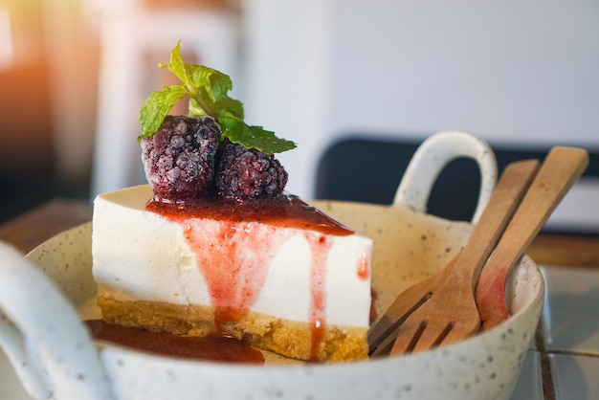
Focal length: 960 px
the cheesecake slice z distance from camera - 29.7 cm
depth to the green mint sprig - 31.1 cm
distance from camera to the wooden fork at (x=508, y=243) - 30.3 cm
